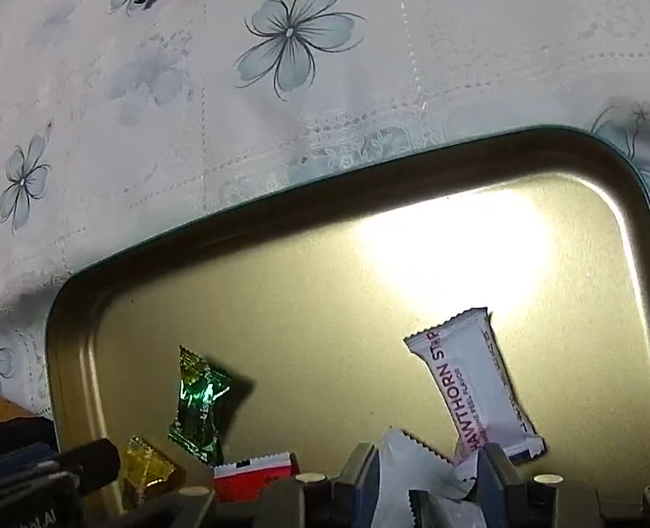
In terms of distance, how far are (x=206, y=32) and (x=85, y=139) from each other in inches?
4.43

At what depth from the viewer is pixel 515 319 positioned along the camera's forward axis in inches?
8.00

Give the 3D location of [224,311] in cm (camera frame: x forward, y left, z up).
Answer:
(26.2, 5.0, -2.2)

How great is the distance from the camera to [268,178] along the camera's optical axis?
0.881 ft

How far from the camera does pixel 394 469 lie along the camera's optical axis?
19.7cm

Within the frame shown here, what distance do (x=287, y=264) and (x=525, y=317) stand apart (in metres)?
0.110

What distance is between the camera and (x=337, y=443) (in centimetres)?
22.8

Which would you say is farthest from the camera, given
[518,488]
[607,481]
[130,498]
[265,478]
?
[130,498]

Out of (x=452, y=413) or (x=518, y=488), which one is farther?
(x=452, y=413)

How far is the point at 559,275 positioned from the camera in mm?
198

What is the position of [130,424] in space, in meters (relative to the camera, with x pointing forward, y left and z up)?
(0.280, 0.113, -0.086)

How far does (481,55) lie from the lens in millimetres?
233

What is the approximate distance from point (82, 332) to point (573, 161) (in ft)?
0.901

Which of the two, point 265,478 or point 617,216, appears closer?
point 617,216

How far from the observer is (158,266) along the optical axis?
0.908ft

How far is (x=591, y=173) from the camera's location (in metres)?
0.194

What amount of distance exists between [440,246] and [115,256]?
0.158 meters

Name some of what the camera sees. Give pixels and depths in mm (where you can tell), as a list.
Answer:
- white hawthorn bar (474, 393): 193 mm
- red-and-white packet (255, 475)
- white wrapper (408, 471): 195 mm
